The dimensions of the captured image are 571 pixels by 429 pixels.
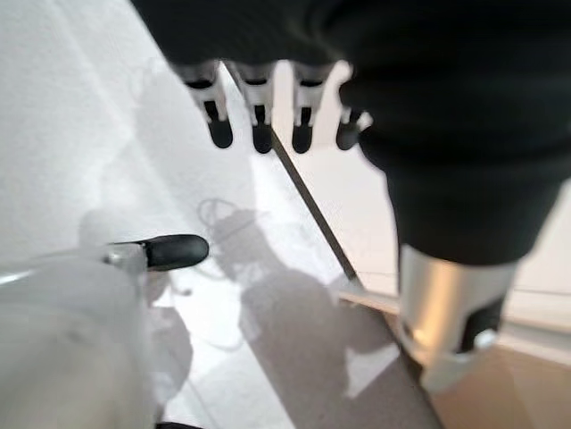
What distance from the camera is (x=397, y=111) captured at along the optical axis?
0.070 m

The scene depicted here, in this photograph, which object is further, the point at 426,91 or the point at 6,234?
the point at 6,234

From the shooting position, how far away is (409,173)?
3.14 inches

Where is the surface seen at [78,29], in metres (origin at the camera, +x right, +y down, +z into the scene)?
(-0.484, -0.458, 0.632)

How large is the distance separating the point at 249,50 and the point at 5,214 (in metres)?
0.734

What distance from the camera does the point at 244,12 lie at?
0.063 metres

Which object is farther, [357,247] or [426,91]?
[357,247]

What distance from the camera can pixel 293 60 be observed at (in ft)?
0.246

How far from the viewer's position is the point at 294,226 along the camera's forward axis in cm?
68.8

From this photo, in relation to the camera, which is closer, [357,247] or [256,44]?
[256,44]

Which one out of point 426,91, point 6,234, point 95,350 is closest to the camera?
point 426,91

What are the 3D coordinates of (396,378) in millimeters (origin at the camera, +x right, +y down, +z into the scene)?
(258, 364, 689)

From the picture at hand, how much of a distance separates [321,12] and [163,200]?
0.629m

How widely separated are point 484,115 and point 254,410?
2.250 ft

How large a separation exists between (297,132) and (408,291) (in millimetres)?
114

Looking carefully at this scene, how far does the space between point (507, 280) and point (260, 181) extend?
622 millimetres

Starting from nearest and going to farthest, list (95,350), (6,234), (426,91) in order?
(426,91)
(95,350)
(6,234)

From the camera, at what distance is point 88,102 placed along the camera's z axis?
0.615m

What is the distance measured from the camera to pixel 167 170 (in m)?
0.635

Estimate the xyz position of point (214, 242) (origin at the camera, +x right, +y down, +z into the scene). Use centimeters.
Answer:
(-17.5, 2.8, 63.5)

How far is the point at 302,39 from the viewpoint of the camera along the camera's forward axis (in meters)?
0.068

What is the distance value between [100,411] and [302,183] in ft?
1.949

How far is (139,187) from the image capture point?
2.020 feet
